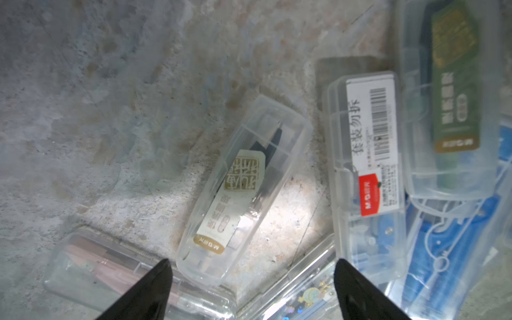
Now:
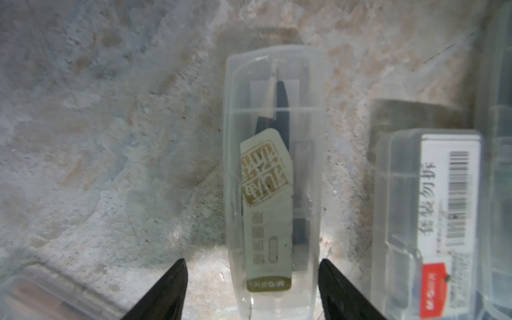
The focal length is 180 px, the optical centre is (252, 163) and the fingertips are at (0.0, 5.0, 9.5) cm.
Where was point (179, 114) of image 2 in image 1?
[169, 95]
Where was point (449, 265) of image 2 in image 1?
[379, 174]
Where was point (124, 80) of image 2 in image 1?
[124, 75]
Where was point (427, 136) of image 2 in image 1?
[350, 80]
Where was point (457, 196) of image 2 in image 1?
[380, 122]
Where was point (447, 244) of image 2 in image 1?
[376, 159]
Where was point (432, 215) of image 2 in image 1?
[361, 139]
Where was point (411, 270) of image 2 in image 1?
[351, 182]
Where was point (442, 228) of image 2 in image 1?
[370, 147]
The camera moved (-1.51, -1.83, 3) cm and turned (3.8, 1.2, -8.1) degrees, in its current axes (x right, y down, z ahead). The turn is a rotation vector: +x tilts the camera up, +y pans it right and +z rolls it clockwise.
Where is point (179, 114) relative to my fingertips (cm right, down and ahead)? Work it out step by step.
Same point in image 1: (169, 95)
Lens distortion: small, but non-square pixels can throw off triangulation
Depth by eye ≈ 8.8 cm
Right of the camera = (x - centre x) · depth / focal length = (179 - 252) · 8.8 / 180 = -3.6 cm
Down from the camera = (y - centre y) · depth / focal length = (114 - 163) · 8.8 / 180 = -2.4 cm
Offset = (right, down, depth) - fingertips = (-3.6, -2.4, 8.8) - (0.0, 5.0, 9.5) = (-3.6, -7.4, -0.7) cm
Between the fingers? no
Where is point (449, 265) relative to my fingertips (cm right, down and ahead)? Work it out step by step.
Same point in image 1: (379, 174)
Lens distortion: small
Without the rotation = (379, 174) rotated by (-3.8, -1.2, 8.1) degrees = (371, 203)
Disparity in x = 371 - 449 = -78 px
Pixels from centre = 371 - 252 = 119 px
Depth = (focal length · move right - pixels from centre · move ahead) / disparity = (180 · (-1.51) - 119 · 3) / (-78) = (-271.8 - 357) / (-78) = -628.8 / (-78) = 8.1 cm
Right of the camera ≈ 8.9 cm
Down from the camera ≈ 4.3 cm
Offset = (right, down, depth) - fingertips = (8.9, 4.3, 8.1) - (0.0, 5.0, 9.5) = (8.9, -0.7, -1.4) cm
Between the fingers? no
